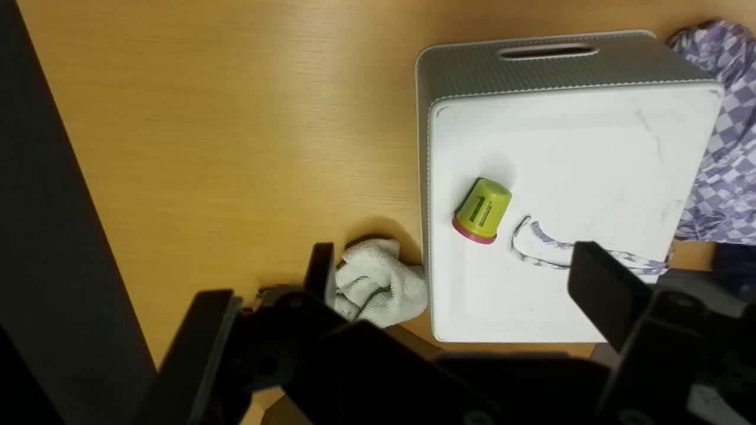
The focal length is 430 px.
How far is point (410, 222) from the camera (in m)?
0.70
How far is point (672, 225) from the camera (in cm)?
47.8
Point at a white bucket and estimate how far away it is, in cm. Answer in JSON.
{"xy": [567, 147], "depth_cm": 43.8}
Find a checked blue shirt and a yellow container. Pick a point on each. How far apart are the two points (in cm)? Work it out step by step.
Checked blue shirt: pixel (729, 159), depth: about 47.8 cm
Yellow container: pixel (483, 209), depth: about 45.3 cm
Offset in the image plane: about 28.3 cm
Depth offset = 47.8 - 45.3 = 2.5 cm
Straight-line distance = sqrt(offset in the image plane^2 + depth offset^2) = sqrt(28.3^2 + 2.5^2) = 28.4 cm
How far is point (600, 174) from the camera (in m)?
0.45
